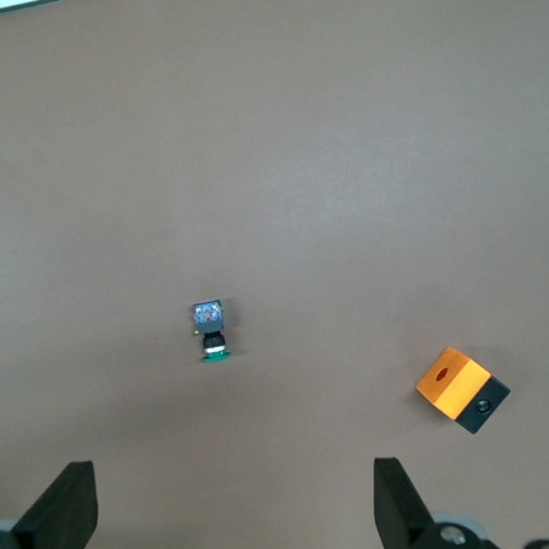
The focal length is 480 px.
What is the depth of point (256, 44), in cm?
60.1
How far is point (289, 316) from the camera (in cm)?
63.9
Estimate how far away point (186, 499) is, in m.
0.67
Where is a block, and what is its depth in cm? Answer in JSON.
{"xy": [457, 385], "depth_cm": 56.7}
